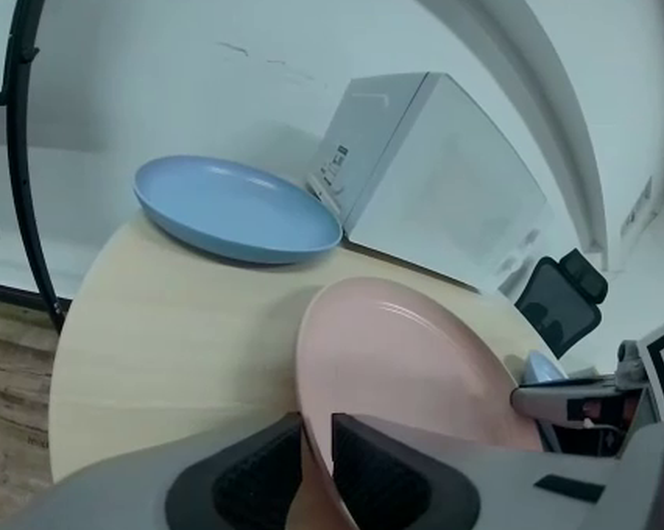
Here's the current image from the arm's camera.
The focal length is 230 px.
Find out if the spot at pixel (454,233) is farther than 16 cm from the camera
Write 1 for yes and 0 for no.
1
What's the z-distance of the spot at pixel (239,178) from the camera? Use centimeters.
34.0 cm.
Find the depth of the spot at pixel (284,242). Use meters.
0.263 m.
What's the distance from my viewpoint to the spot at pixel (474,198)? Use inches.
13.3 in.
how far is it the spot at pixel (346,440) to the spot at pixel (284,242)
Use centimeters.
21.5 cm.
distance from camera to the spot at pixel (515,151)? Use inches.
11.9 in.
